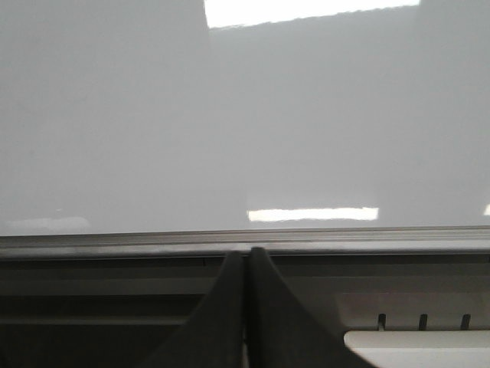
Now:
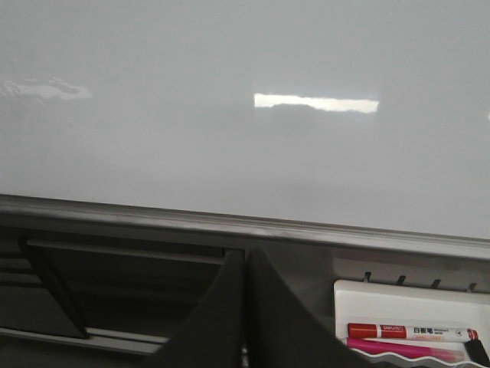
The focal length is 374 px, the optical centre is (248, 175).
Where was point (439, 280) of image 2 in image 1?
[468, 316]
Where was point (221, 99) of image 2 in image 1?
[191, 104]
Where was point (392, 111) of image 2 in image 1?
[367, 94]
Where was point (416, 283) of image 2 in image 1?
[442, 325]
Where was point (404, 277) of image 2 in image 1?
[426, 316]
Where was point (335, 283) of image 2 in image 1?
[345, 337]
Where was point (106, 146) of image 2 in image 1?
[69, 168]
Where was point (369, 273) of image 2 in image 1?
[383, 316]
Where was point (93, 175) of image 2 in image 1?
[52, 202]
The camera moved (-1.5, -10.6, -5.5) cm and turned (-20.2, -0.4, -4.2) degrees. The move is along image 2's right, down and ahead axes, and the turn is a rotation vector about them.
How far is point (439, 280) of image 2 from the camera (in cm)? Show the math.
Same point in image 1: (468, 316)
Lens distortion: small
Corrected for the turn = (468, 316) rotated by (20.2, 0.4, 4.2) degrees = (450, 193)
Disparity in y = 193 - 280 = -87 px
Pixels from centre = 193 - 175 = 18 px
Depth = (focal length × move down - pixels from centre × move ahead) / disparity = (374 × (-10.6) - 18 × (-5.5)) / (-87) = (-3964.4 - (-99)) / (-87) = -3865.4 / (-87) = 44.4 cm
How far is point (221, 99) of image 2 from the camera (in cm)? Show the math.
Same point in image 1: (191, 104)
Lens distortion: small
Corrected for the turn = (191, 104) rotated by (20.2, 0.4, 4.2) degrees = (197, -54)
Disparity in y = -54 - 99 = -153 px
Pixels from centre = -54 - 175 = -229 px
Depth = (focal length × move down - pixels from centre × move ahead) / disparity = (374 × (-10.6) - (-229) × (-5.5)) / (-153) = (-3964.4 - 1259.5) / (-153) = -5223.9 / (-153) = 34.1 cm
